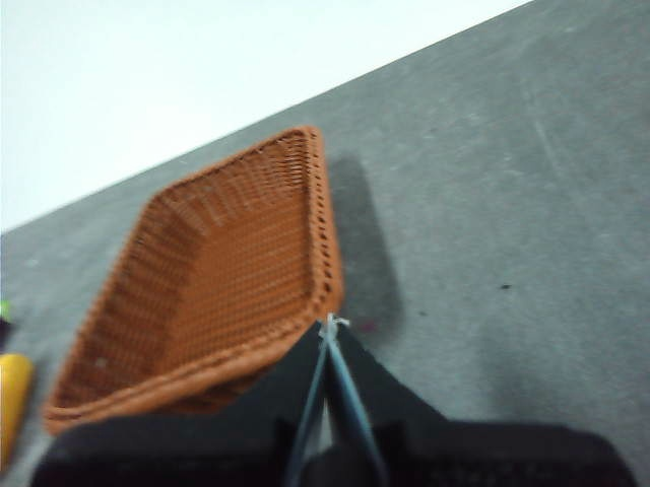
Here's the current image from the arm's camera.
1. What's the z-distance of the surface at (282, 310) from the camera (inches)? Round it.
13 inches
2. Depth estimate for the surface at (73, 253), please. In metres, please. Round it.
0.62 metres
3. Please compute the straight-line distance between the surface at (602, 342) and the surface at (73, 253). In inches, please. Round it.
25 inches
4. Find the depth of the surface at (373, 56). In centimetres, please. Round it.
68 centimetres
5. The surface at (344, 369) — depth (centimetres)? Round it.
10 centimetres
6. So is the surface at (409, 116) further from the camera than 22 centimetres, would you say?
yes
